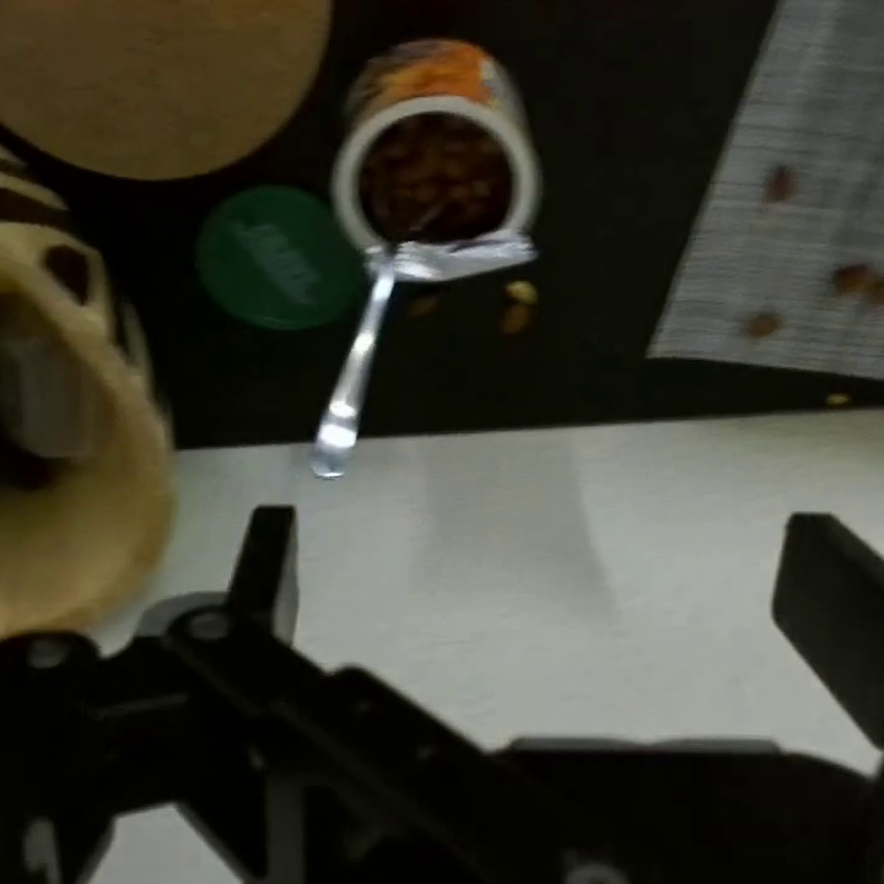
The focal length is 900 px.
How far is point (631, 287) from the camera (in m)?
0.486
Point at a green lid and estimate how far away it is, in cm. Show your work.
Position in the image: (280, 259)
Edges: (230, 197), (319, 325)
Size in pixels = sqrt((319 - 230)**2 + (325 - 197)**2) = 156 px
True size ~ 8.4 cm
Distance = focal length * true size / size in pixels = 900 * 8.4 / 156 = 48.5 cm
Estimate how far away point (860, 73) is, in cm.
40.2
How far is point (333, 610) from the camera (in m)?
0.493
